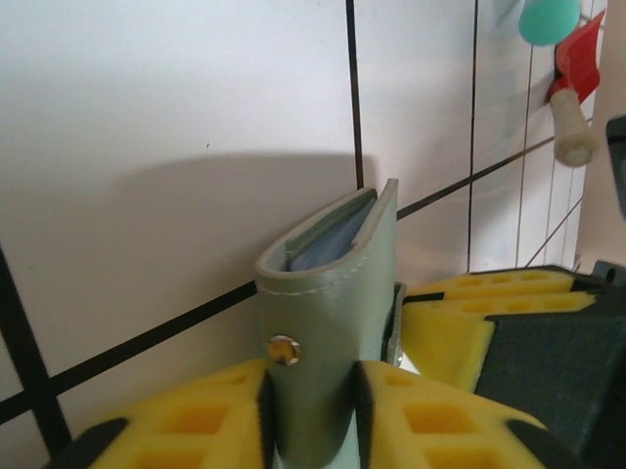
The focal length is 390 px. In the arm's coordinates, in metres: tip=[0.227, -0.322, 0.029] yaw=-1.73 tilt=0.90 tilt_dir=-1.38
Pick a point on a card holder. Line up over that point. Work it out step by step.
Card holder: at (328, 303)
Spot straight below the gripper: (316, 377)
Error right in the picture ≈ -0.009 m (measured in the arm's xy plane; from this camera angle, the point appears right of the landing spot)
Error up in the picture ≈ 0.024 m
Picture right, in the arm's axes = (cos(yaw), sin(yaw)) = (cos(-1.73), sin(-1.73)) = (-0.159, -0.987)
Picture up, in the arm's axes = (-sin(yaw), cos(yaw)) = (0.987, -0.159)
Move = error right * picture right + error up * picture up = -0.009 * (-0.159, -0.987) + 0.024 * (0.987, -0.159) = (0.025, 0.005) m
Goal = tip + move = (0.227, -0.322) + (0.025, 0.005) = (0.252, -0.317) m
Length of the move = sqrt(0.025^2 + 0.005^2) = 0.025 m
Lined up before moving (within 0.02 m)? 0.025 >= 0.02, so no
